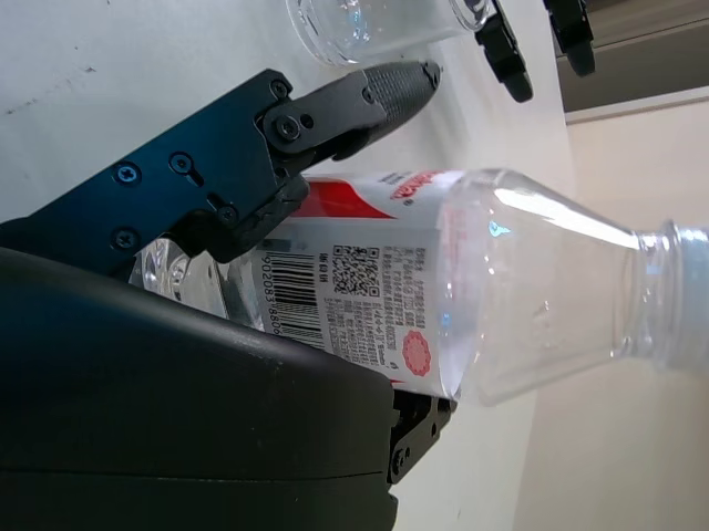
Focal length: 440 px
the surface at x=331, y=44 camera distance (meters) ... 0.236
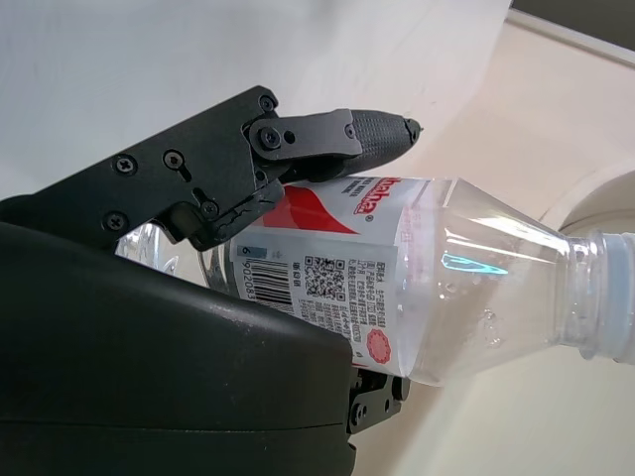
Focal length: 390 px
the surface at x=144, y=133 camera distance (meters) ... 0.218
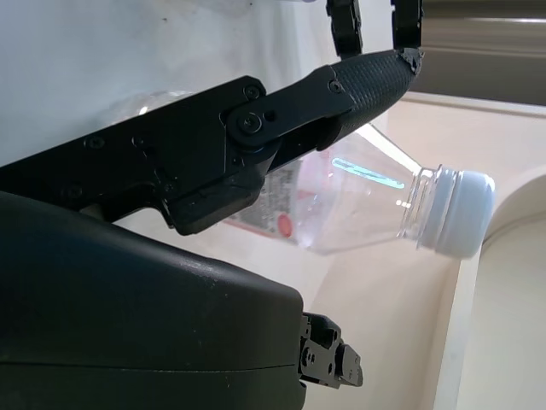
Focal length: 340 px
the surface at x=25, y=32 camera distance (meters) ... 0.127
